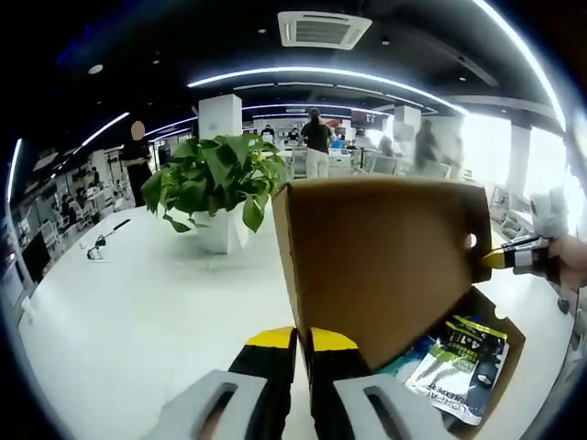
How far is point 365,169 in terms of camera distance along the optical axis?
2.636 meters

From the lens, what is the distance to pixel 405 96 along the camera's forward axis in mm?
3349

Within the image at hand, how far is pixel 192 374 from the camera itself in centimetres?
19.3

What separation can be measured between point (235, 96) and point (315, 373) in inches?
207.22

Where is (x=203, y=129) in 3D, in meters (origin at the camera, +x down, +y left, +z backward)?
(-2.669, 2.449, -3.799)

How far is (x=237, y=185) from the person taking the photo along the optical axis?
1.211 feet

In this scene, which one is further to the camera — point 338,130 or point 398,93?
point 338,130

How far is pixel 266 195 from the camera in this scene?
424 millimetres

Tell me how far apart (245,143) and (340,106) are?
562.1 cm

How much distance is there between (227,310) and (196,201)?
0.216m

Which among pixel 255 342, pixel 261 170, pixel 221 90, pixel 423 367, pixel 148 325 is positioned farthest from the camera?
pixel 221 90

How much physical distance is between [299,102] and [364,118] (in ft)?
9.440

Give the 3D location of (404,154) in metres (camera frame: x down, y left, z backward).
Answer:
(-1.512, -1.863, -2.944)

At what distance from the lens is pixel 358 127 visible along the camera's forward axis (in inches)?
104.58

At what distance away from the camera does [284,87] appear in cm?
364.3

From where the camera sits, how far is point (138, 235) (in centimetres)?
55.0

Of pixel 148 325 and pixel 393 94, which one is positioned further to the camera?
pixel 393 94

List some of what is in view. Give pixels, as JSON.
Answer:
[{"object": "potted plant", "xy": [215, 188]}, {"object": "tabletop", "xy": [138, 312]}, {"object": "shoe box", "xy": [390, 261]}]
